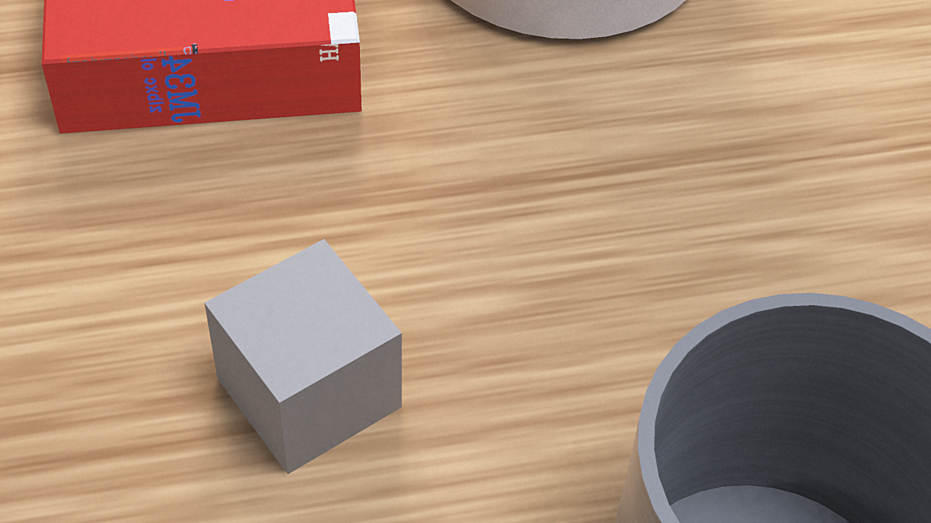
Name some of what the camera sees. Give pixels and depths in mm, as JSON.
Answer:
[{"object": "cube", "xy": [306, 354], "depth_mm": 362}]

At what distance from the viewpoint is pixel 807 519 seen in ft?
1.226

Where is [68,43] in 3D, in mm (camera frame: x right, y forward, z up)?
(-104, 421, 57)

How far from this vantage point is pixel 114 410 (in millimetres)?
390

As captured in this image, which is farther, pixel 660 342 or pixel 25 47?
pixel 25 47

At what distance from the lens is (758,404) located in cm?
34.8

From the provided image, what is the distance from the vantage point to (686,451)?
1.163ft

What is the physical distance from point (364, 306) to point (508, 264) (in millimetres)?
61

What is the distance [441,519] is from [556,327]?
0.062 m

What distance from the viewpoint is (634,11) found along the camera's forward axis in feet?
1.508

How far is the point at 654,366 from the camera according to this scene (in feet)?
1.320

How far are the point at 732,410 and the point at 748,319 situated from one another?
0.119ft

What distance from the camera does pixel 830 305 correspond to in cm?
31.9

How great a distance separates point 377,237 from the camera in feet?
1.389

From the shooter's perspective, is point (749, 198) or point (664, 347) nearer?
point (664, 347)

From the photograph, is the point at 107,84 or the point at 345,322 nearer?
the point at 345,322

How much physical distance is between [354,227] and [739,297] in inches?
4.02

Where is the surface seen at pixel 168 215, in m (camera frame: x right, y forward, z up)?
(-0.079, 0.426, 0.012)
